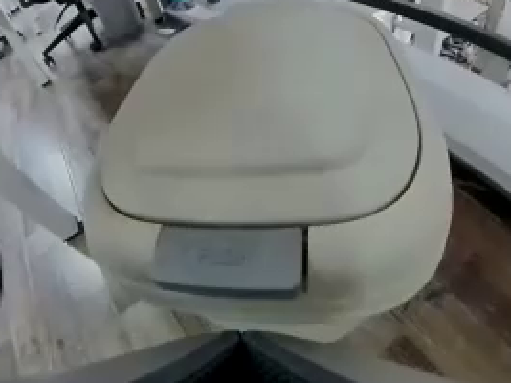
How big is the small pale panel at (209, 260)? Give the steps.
Physical span ≈ 6.6 cm
Endpoints: (153, 260), (307, 262)
Span in pixels = sqrt((307 - 153)^2 + (262 - 260)^2) = 154 px
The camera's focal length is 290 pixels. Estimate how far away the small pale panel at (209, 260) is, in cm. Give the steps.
Depth = focal length * physical span / span in pixels = 290 * 6.6 / 154 = 12.4 cm
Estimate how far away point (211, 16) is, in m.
1.072
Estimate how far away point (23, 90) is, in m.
1.388
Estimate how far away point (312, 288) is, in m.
0.109
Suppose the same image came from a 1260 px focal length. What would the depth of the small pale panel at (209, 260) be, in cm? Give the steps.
Depth = focal length * physical span / span in pixels = 1260 * 6.6 / 154 = 54.0 cm
